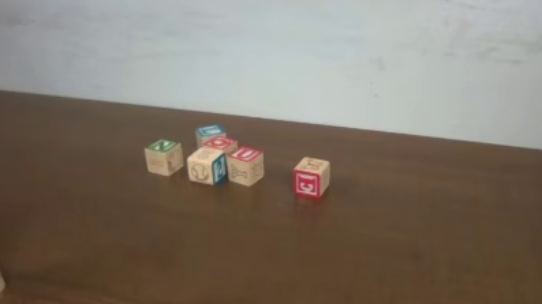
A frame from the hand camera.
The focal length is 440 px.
Could you estimate how far the spot at pixel 73,157 is from the camera? (Unit: cm) Tell me briefly. Looks like 58.1 centimetres.
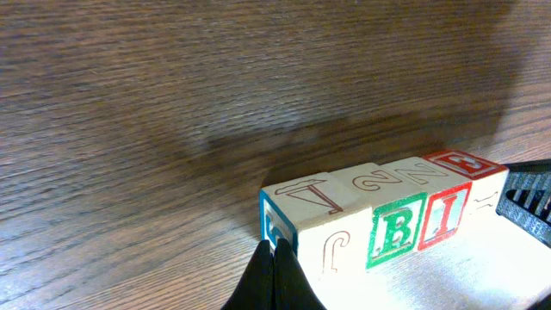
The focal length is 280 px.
Could you estimate how far the spot at pixel 263,186 is from the camera? (Unit: cm) Tell me briefly. Looks like 11.2 centimetres.
